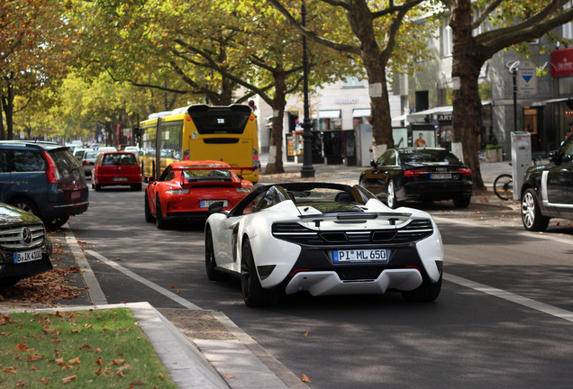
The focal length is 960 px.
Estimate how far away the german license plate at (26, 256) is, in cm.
985.9
